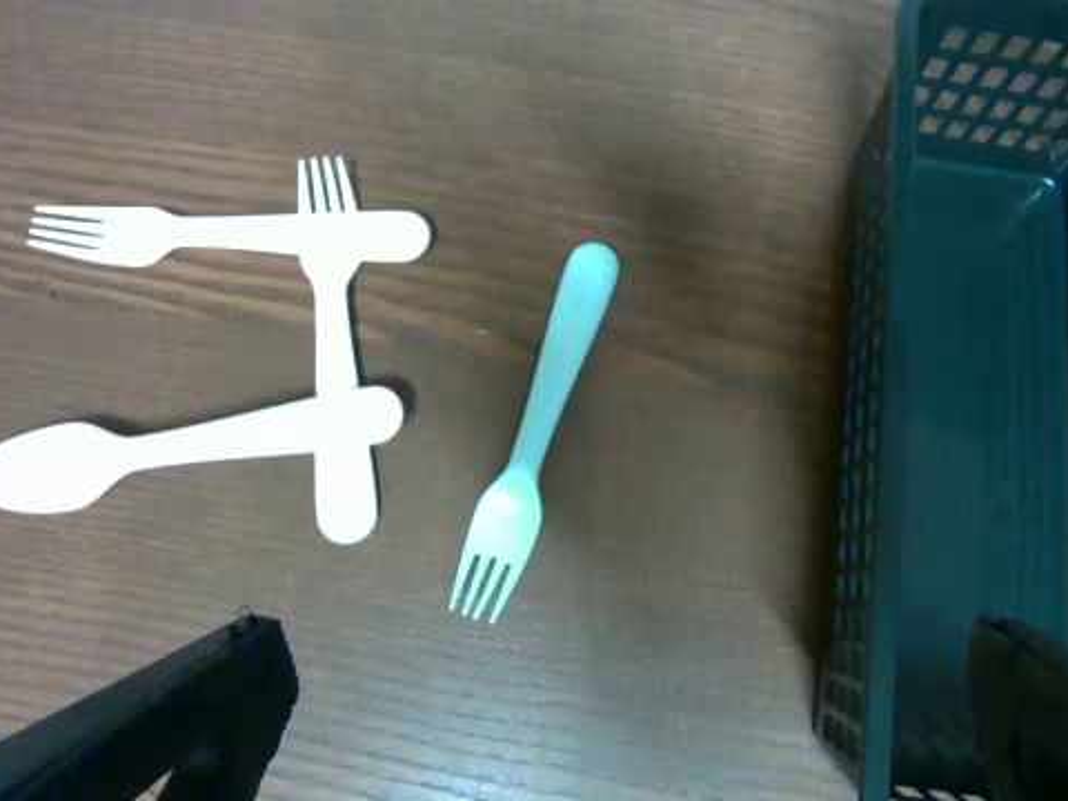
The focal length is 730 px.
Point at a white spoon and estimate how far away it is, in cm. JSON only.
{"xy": [54, 468], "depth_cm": 27.0}
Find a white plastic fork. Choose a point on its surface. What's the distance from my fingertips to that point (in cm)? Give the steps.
Where the fingertips would meet: pixel (614, 657), depth ≈ 9.5 cm
White plastic fork: pixel (105, 234), depth ≈ 30.0 cm
Forward = object depth − fingertip depth = 30.0 − 9.5 = 20.5 cm
Right of the fingertips ≈ -21.5 cm
Down from the fingertips ≈ -10.4 cm
Distance = √(forward² + right² + down²) = √(20.5² + (-21.5)² + (-10.4)²) = 31.5 cm
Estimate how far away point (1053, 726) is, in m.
0.07
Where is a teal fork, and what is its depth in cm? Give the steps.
Pixel: (506, 526)
Edges: (474, 619), (599, 245)
Apparent size = √((599 − 474)² + (619 − 245)²) = 394 px
Physical size ≈ 16.1 cm
Depth = focal length × physical size ÷ apparent size = 730 × 16.1 ÷ 394 = 29.8 cm
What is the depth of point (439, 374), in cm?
29.8
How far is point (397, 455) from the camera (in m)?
0.29
